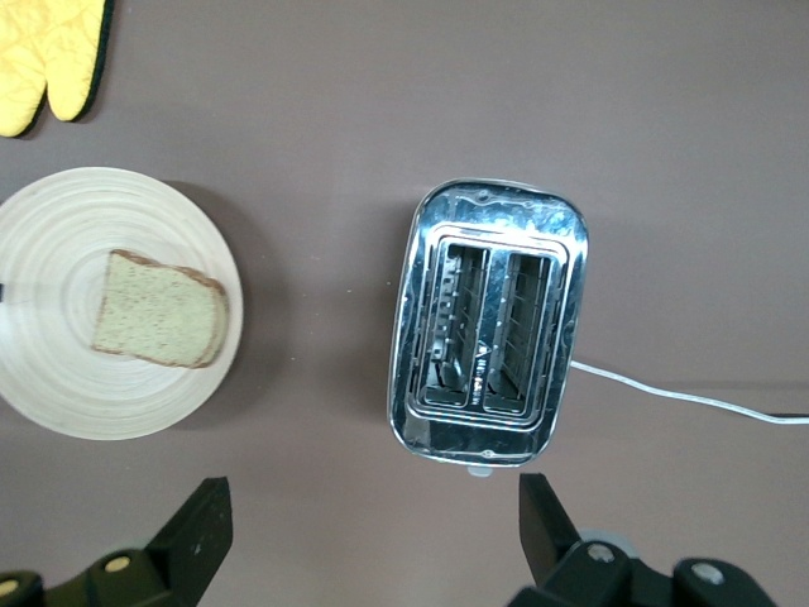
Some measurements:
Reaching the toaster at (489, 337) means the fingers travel 0.084 m to the right, 0.003 m up and 0.257 m forward.
